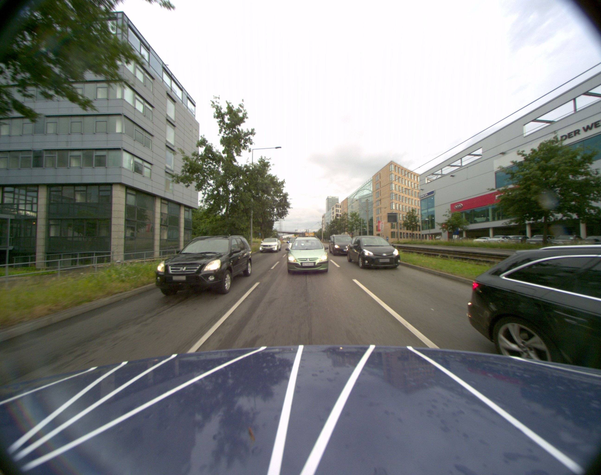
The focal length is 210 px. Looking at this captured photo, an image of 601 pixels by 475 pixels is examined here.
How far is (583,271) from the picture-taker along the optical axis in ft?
6.06

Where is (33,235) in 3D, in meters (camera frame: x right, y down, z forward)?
(-28.24, -0.42, 22.25)

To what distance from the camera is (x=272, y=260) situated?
15103 millimetres

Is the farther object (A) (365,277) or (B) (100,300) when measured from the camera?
(A) (365,277)

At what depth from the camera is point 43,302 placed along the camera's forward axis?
16.8 ft

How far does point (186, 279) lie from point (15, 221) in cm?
3013

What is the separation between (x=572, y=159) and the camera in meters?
19.0

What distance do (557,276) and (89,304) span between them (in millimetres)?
8311

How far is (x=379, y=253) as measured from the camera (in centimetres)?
905

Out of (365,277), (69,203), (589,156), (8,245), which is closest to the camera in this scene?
(365,277)

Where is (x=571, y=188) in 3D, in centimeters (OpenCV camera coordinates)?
(2474, -470, 1933)

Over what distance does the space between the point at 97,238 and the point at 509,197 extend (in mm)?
42133

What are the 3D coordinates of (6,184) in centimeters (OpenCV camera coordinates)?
(-2898, -547, 2073)

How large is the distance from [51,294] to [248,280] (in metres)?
5.37

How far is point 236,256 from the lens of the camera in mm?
6636

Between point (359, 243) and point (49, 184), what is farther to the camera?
point (49, 184)

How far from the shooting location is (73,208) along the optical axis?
20842 mm

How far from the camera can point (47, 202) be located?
827 inches

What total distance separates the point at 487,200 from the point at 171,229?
53.1 m

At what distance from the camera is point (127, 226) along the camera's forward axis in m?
21.7

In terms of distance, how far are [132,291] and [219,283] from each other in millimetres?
3029

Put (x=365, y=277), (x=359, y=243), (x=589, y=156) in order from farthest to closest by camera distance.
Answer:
1. (x=589, y=156)
2. (x=359, y=243)
3. (x=365, y=277)
